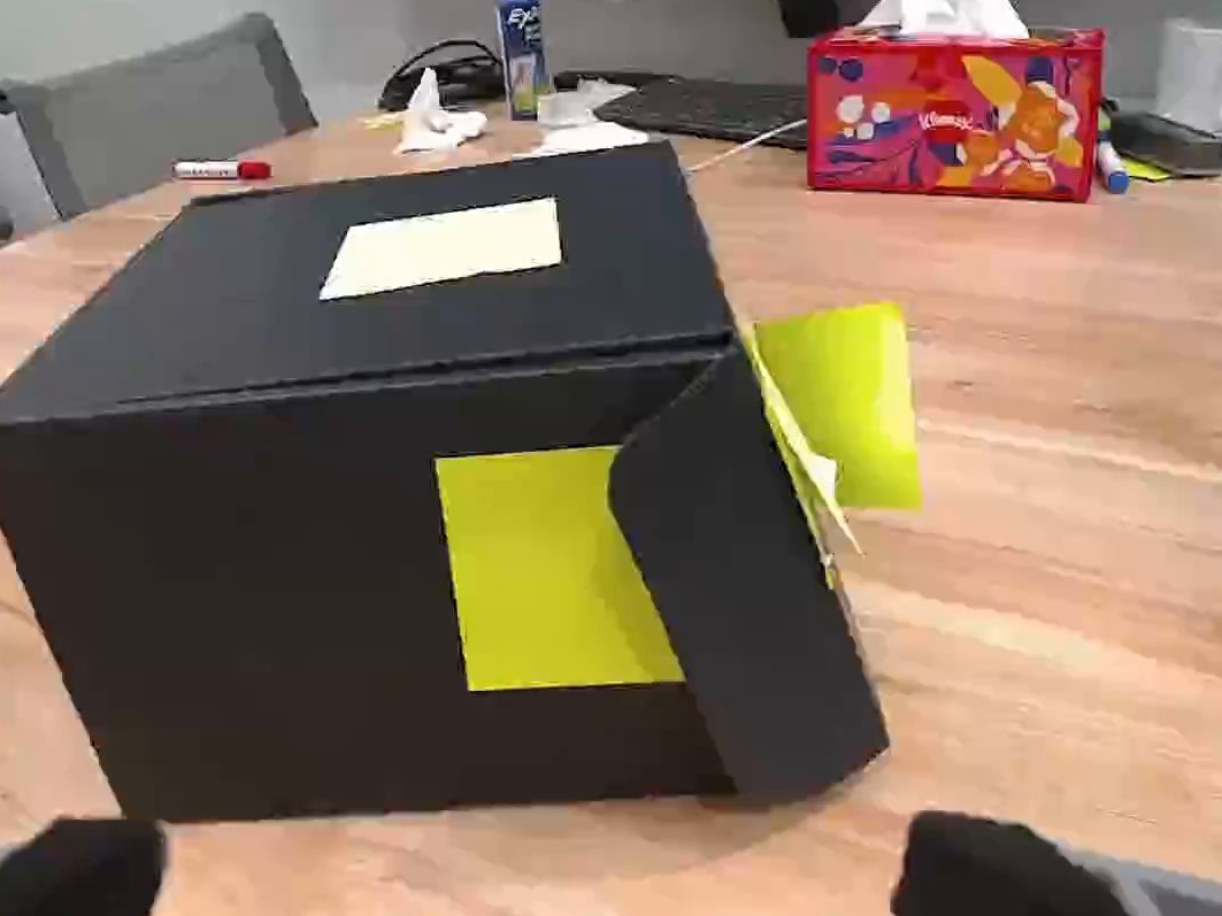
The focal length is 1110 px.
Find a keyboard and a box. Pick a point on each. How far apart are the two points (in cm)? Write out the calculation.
Keyboard: pixel (677, 104), depth ≈ 122.2 cm
Box: pixel (391, 492), depth ≈ 30.1 cm
Gap in the image plane ≈ 50.7 cm
Depth gap = 122.2 - 30.1 = 92.1 cm
Distance = √(gap in the image plane² + depth gap²) = √(50.7² + 92.1²) = 105.1 cm
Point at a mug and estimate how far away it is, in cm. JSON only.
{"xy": [1208, 64], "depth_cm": 96.6}
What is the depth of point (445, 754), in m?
0.352
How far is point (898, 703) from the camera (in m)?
0.389
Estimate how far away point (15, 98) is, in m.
1.138
